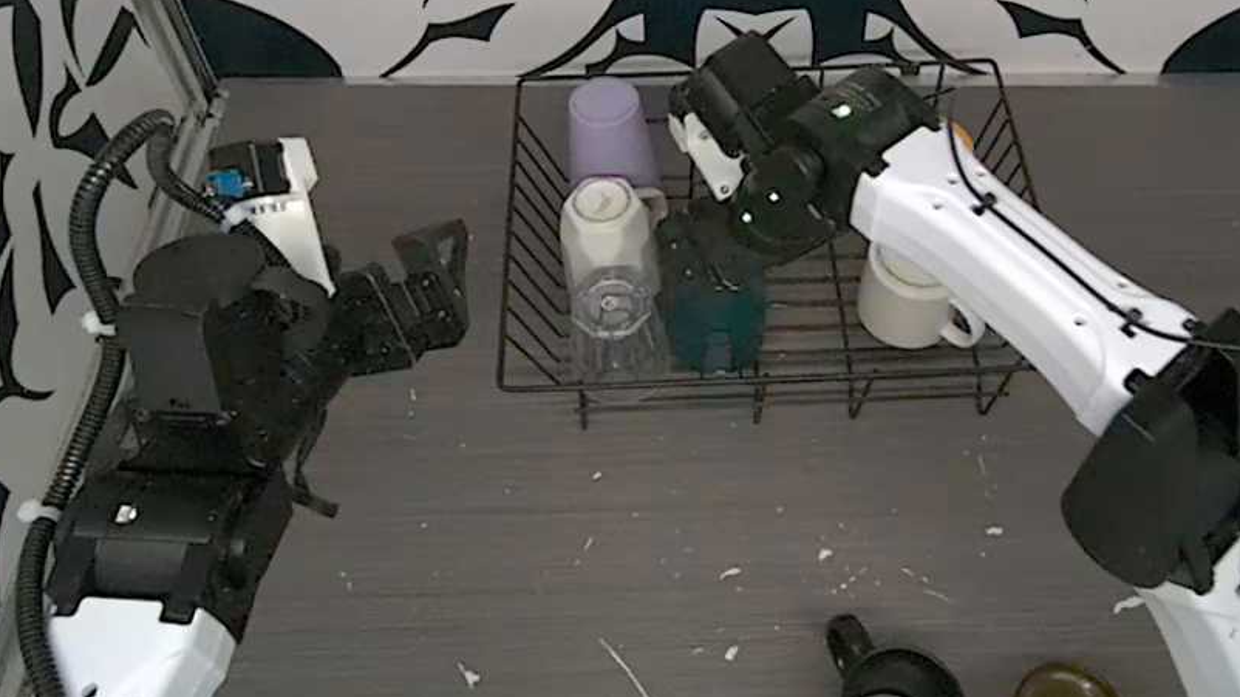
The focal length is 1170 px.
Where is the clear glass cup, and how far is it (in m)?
(616, 339), 0.922 m
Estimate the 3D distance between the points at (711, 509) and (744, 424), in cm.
8.1
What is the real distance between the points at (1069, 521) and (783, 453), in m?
0.380
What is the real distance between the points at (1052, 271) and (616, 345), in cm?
42.6
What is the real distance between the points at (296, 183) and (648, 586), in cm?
45.3
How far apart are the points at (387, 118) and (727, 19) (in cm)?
37.8
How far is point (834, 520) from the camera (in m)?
0.940
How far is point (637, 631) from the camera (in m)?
0.879
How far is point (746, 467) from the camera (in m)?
0.963
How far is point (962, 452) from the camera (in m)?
0.972
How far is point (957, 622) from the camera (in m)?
0.874
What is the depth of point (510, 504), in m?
0.930
